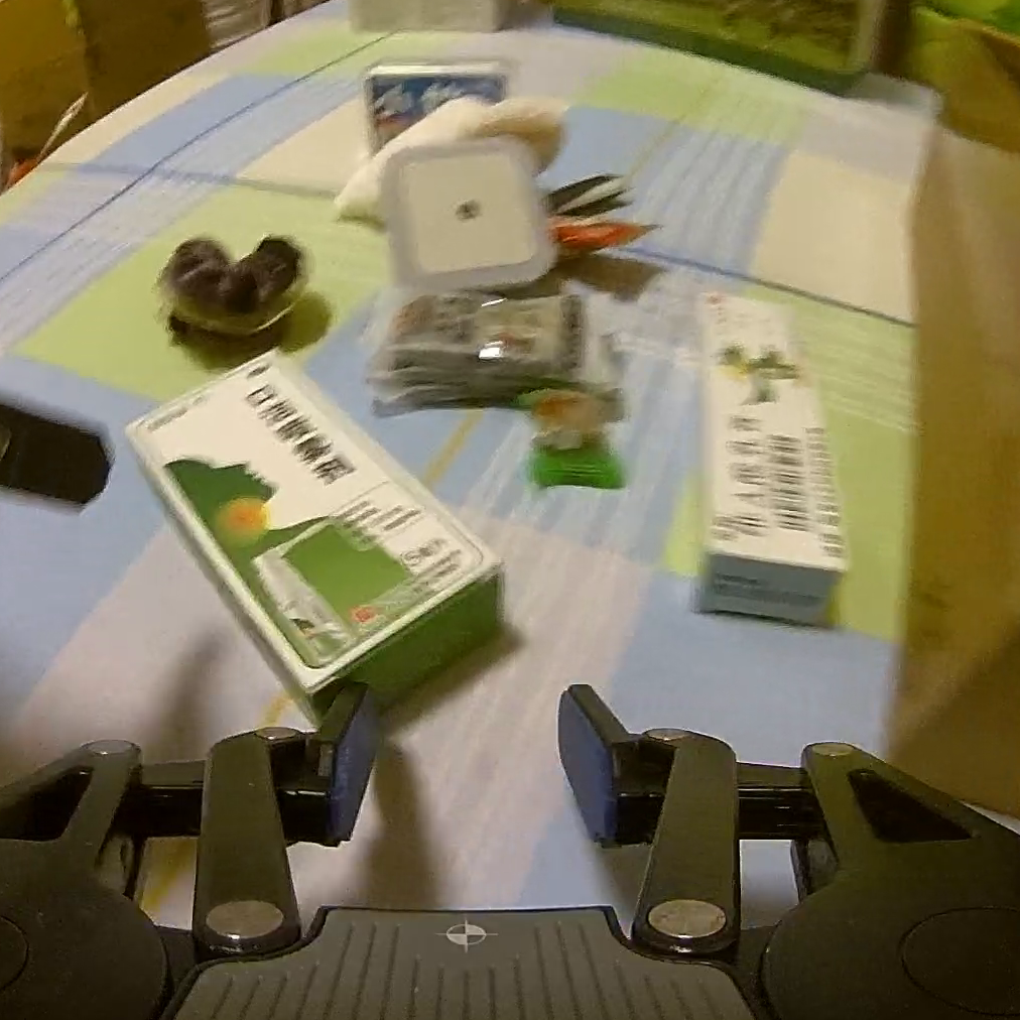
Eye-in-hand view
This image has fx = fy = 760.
In three-dimensional space, how far apart are the small beige product box seen at (x=771, y=539) and the cardboard box seen at (x=341, y=562) in centimeters?
=> 11.0 centimetres
3.1 centimetres wide hole, the cardboard box seen at (x=341, y=562) pass or not
True or false?
=> false
What's the camera's distance to the cardboard box seen at (x=341, y=562) in centimeters?
=> 18.0 centimetres
